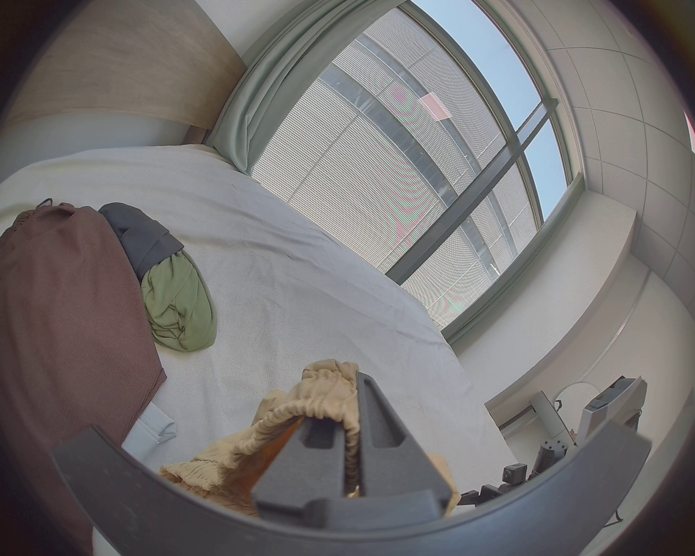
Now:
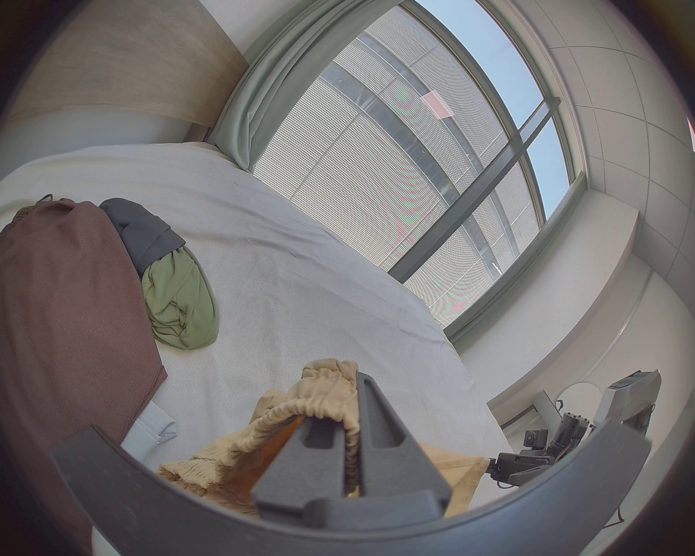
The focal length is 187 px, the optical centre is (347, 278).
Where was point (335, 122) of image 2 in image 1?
[333, 124]
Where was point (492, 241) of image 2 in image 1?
[490, 242]
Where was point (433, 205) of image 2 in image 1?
[431, 205]
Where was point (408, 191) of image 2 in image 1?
[406, 193]
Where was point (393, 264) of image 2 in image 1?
[391, 265]
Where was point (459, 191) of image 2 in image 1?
[457, 192]
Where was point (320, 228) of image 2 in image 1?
[318, 229]
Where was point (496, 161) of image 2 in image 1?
[494, 163]
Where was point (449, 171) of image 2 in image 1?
[447, 173]
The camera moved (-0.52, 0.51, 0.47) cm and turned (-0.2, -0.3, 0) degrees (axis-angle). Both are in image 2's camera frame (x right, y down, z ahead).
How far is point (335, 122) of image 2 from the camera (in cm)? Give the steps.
Same point in image 1: (333, 124)
Lens distortion: too large to triangulate
Depth ≈ 90.0 cm
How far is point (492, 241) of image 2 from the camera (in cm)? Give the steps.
Same point in image 1: (490, 242)
Lens distortion: too large to triangulate
Depth ≈ 147.0 cm
